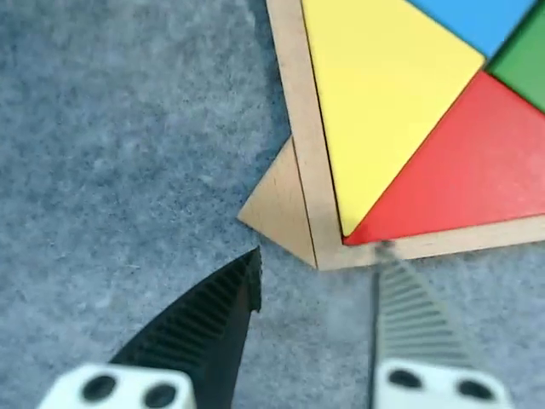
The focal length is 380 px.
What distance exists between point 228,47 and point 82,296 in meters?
0.115

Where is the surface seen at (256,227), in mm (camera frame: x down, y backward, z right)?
(8, -139, -6)

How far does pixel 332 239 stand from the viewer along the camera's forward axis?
0.437ft

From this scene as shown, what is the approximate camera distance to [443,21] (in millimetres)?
109

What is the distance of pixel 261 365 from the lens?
16.2 cm

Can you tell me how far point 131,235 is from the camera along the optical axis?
0.150 meters

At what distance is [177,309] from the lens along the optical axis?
3.91 inches

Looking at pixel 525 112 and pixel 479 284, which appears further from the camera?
pixel 479 284

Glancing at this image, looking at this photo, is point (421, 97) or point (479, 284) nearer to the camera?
point (421, 97)

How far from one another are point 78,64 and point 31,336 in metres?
0.118

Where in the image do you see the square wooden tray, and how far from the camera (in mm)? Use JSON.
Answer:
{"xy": [300, 128], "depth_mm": 123}

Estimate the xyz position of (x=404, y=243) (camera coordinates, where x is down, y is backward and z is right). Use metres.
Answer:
(0.013, -0.131, 0.045)

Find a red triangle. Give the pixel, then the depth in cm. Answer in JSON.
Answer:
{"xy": [460, 162], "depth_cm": 12.0}

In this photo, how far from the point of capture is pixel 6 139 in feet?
0.474

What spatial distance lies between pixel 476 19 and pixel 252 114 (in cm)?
7.2

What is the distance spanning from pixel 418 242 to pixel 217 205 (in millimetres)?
72

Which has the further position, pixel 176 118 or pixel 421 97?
pixel 176 118

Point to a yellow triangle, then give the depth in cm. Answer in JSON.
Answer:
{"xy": [384, 94], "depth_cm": 11.6}

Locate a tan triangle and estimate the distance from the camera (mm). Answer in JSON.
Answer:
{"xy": [277, 209], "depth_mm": 134}

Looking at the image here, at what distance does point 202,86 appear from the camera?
132mm

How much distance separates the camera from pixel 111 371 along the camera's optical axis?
7.6cm
